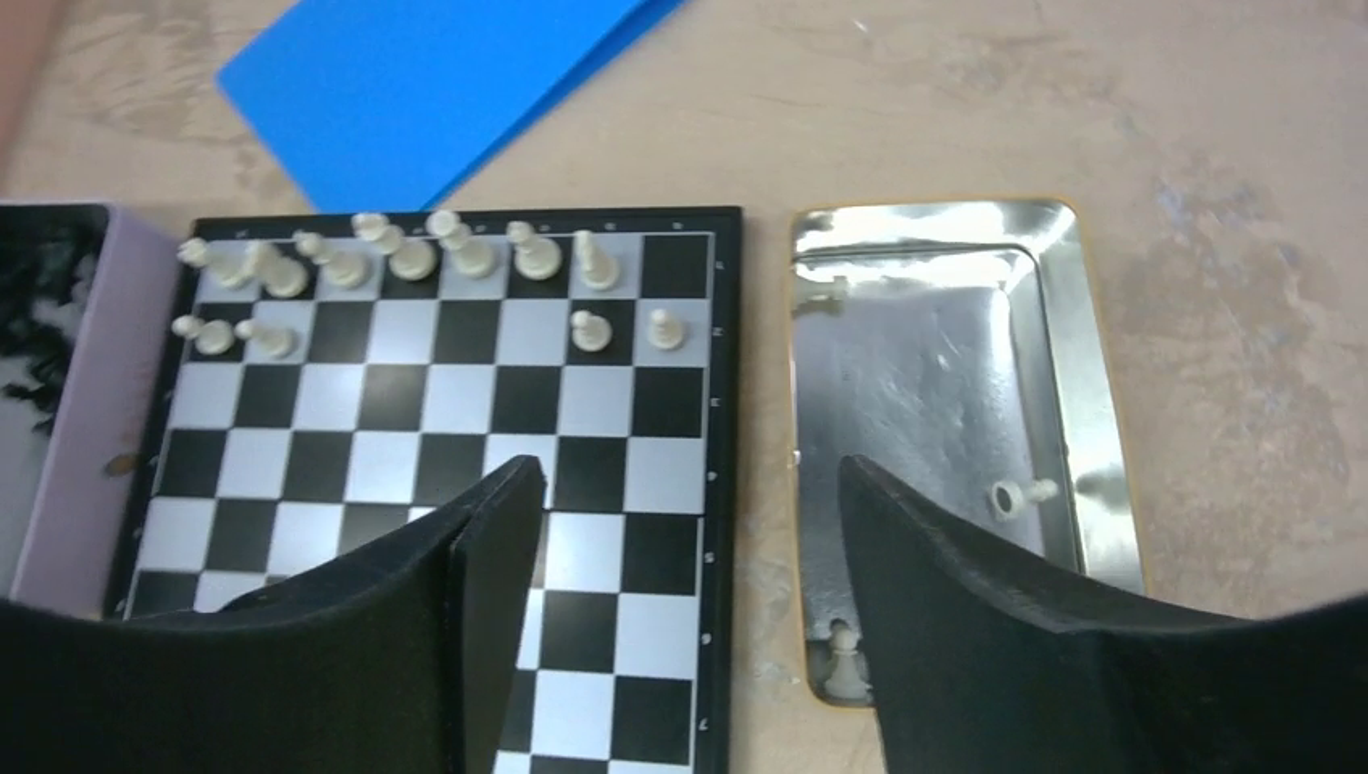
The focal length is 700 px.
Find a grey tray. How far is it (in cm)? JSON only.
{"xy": [952, 386], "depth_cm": 30.5}
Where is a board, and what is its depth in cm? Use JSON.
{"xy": [315, 444], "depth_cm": 31.6}
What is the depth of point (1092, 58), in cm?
33.9
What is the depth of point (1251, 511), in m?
0.28
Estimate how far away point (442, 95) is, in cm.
36.7
